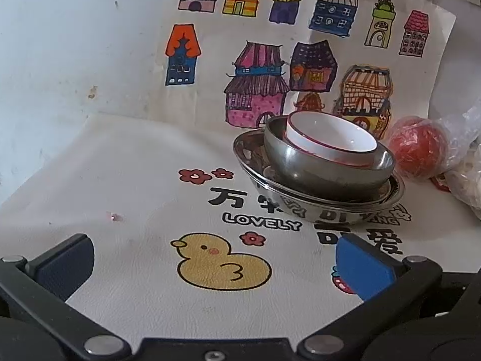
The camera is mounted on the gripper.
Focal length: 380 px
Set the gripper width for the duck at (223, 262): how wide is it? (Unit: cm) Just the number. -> 6.3
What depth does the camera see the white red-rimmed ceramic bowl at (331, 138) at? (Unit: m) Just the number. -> 0.323
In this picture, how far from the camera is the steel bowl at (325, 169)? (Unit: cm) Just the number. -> 29.1
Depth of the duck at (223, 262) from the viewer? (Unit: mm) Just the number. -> 249
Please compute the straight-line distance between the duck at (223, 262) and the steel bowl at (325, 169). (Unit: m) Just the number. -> 0.111
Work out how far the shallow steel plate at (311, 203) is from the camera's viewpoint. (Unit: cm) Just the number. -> 28.0
